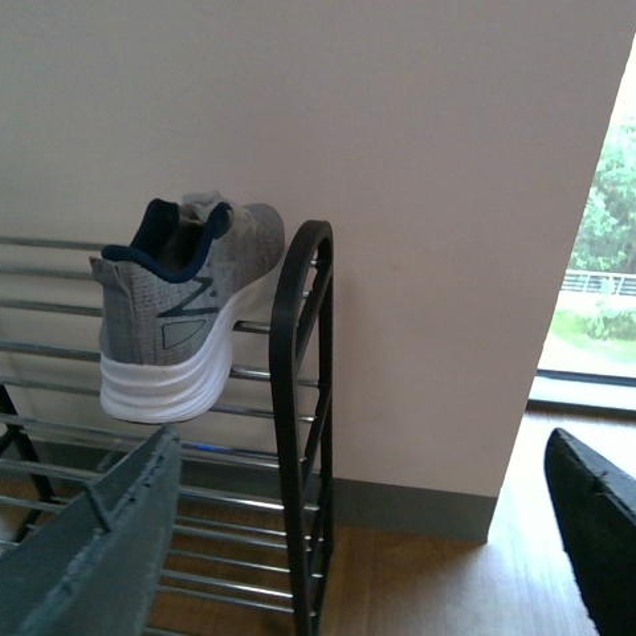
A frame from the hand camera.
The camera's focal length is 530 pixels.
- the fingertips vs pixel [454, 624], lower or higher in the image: Higher.
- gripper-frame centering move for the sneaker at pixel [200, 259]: 8.5 cm left and 6.4 cm down.
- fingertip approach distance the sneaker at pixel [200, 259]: 23.8 cm.
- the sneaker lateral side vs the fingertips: Left.
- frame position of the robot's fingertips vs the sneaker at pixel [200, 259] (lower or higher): Lower.
